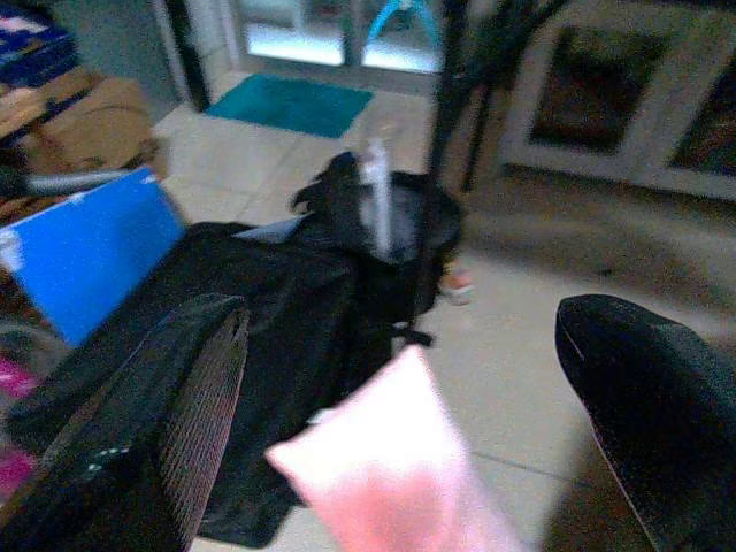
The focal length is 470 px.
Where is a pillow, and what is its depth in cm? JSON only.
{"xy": [382, 470], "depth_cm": 60.4}
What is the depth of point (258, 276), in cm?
83.8
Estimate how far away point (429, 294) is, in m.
0.993
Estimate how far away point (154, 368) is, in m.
0.066
